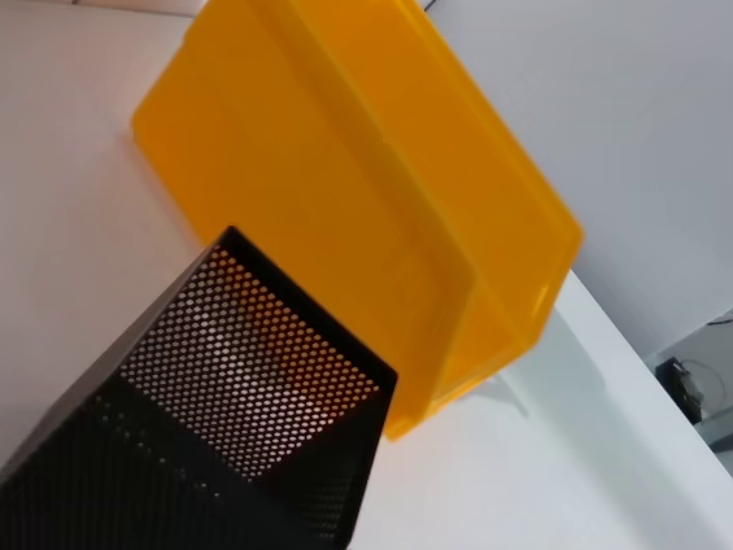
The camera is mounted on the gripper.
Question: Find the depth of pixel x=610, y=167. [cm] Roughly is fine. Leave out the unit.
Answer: 73

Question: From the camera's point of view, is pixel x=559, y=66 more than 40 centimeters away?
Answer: Yes

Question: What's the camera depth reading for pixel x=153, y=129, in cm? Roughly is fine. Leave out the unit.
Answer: 39

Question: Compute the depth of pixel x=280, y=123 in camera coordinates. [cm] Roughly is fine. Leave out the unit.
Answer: 34

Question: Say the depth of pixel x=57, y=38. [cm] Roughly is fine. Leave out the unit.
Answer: 41

